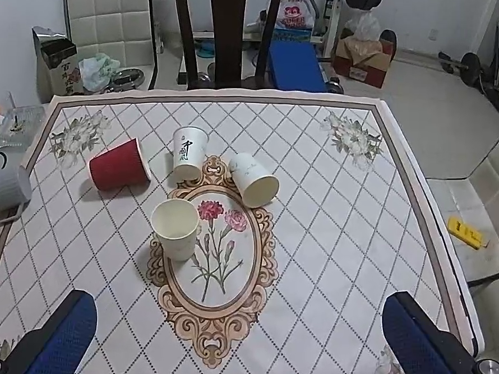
Tell me the width of the white paper cup located at column 258, row 187 in the real world. I need it in inches. Digits only. 2.4
How far does the plain white cup located at column 174, row 220 lie from the point of view of this shot in inches? Digits only. 20.7
Estimate how far the red cup located at column 121, row 166 lies from the white paper cup located at column 258, row 187 in the physical scene. I need it in inches. Digits only. 9.8
